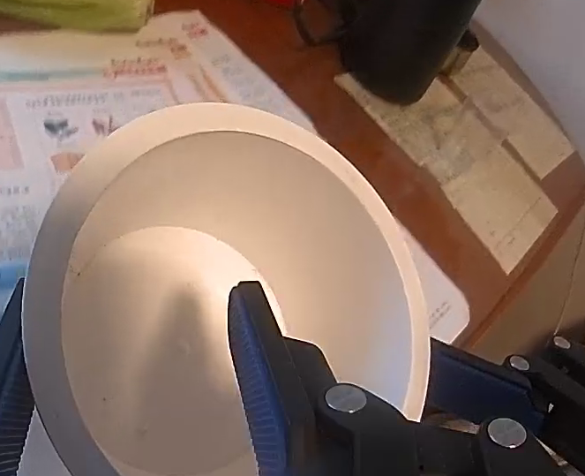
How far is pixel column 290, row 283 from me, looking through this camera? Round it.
approx. 17 centimetres
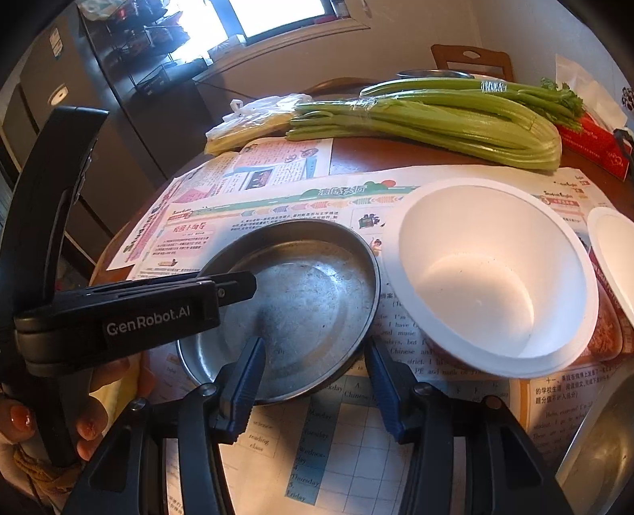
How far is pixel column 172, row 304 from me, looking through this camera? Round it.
approx. 7 centimetres
